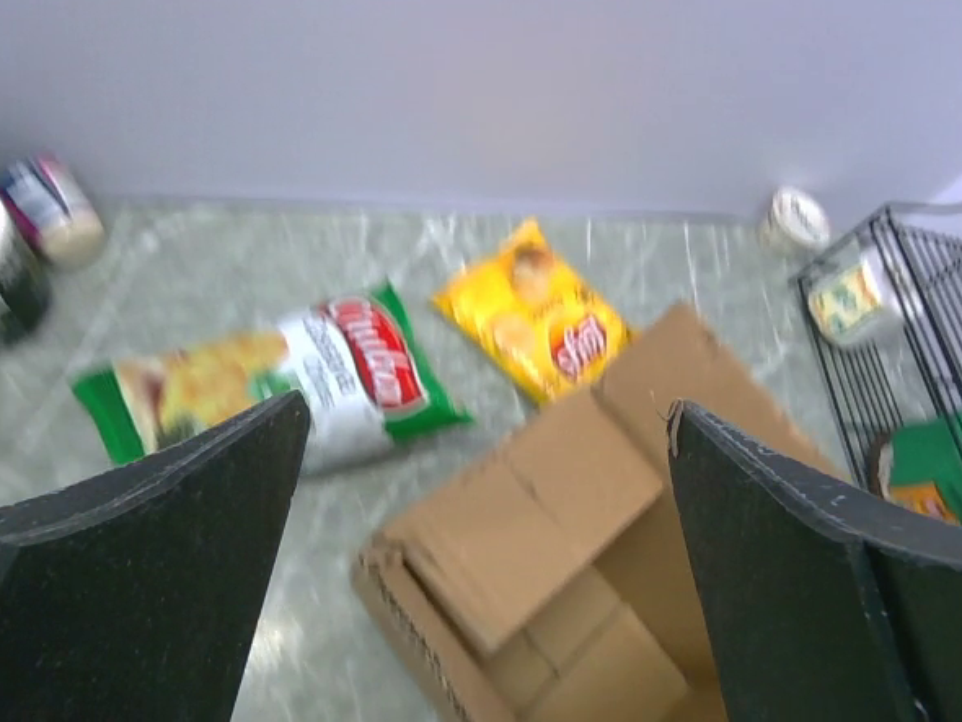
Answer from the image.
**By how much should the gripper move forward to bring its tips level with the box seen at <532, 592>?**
0.038 m

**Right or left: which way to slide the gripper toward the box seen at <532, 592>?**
right

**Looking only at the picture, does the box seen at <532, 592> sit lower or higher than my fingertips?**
lower

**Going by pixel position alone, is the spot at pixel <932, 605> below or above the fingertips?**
below

